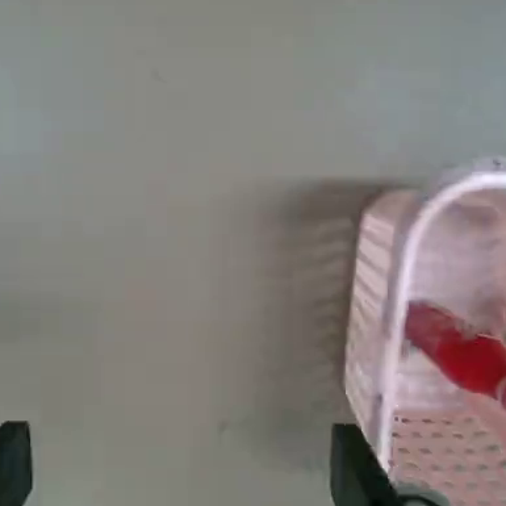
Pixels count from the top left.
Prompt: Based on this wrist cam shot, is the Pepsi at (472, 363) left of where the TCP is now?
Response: Nope

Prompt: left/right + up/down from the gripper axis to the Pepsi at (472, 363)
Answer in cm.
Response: Right: 21.3 centimeters, down: 6.0 centimeters

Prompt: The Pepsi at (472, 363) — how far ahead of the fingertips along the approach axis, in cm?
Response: 24.8 centimeters

